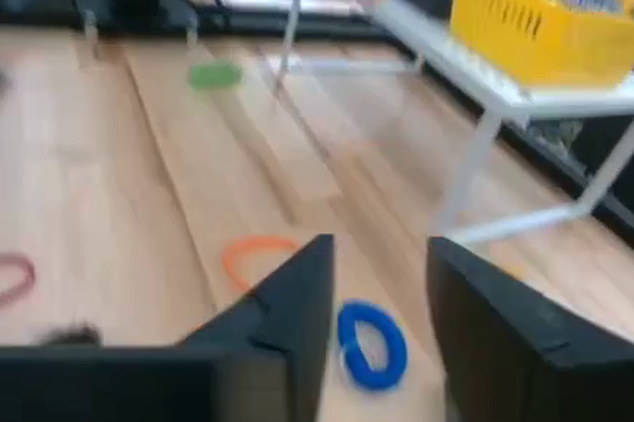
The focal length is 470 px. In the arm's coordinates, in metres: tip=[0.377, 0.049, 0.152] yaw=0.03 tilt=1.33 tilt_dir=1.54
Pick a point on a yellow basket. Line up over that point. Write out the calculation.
Yellow basket: pixel (558, 47)
Where the gripper would land: below the image
Gap right in the image ≈ 0.134 m
Gap up in the image ≈ 0.220 m
Image right, in the arm's axes = (cos(yaw), sin(yaw)) = (cos(0.03), sin(0.03)) = (1.000, 0.030)
Image up, in the arm's axes = (-sin(yaw), cos(yaw)) = (-0.030, 1.000)
Move = gap right × image right + gap up × image up = 0.134 × (1.000, 0.030) + 0.220 × (-0.030, 1.000) = (0.127, 0.224) m
Goal = tip + move = (0.377, 0.049) + (0.127, 0.224) = (0.504, 0.273) m
Distance to move = √(0.127² + 0.224²) = 0.257 m
Lined up before the move (within 0.02 m)? 0.257 ≥ 0.02, so no
